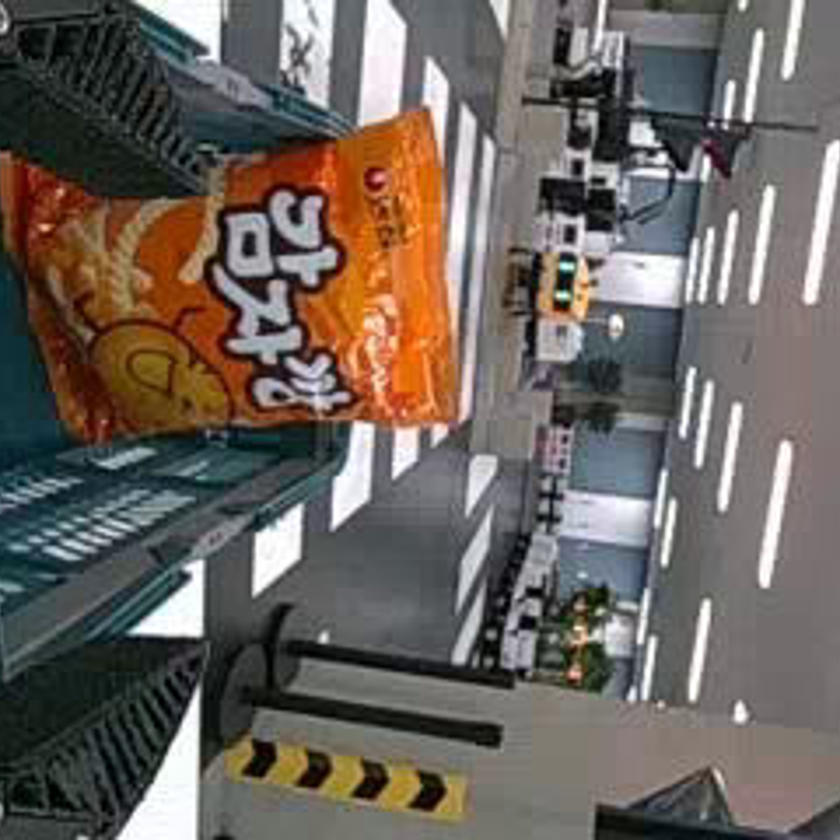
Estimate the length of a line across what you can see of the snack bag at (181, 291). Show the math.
Physical span ≈ 21.8 cm
Opposite edges: (29, 307), (444, 266)
Apparent span = sqrt((444 - 29)^2 + (307 - 266)^2) = 417 px
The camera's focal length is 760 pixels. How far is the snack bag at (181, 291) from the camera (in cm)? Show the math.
Depth = focal length * physical span / apparent span = 760 * 21.8 / 417 = 39.7 cm
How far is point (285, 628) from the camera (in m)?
2.822
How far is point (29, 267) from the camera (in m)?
0.376
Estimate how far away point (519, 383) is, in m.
8.813
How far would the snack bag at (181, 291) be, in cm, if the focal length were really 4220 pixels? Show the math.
Depth = focal length * physical span / apparent span = 4220 * 21.8 / 417 = 220.6 cm
